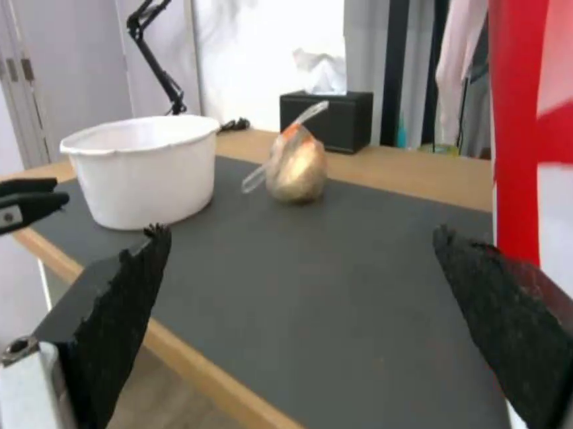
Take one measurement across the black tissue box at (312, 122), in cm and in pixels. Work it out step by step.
Real size ≈ 22.8 cm
Edges: (279, 122), (371, 122)
Size in pixels = 371 - 279 = 92 px
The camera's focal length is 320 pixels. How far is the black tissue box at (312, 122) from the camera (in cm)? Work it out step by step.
Distance = focal length · real size / size in pixels = 320 · 22.8 / 92 = 79.3 cm
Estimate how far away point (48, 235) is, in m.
0.478
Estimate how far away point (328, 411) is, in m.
0.247
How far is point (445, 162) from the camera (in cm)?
69.2
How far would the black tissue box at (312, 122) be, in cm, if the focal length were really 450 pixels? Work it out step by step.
Distance = focal length · real size / size in pixels = 450 · 22.8 / 92 = 111.5 cm
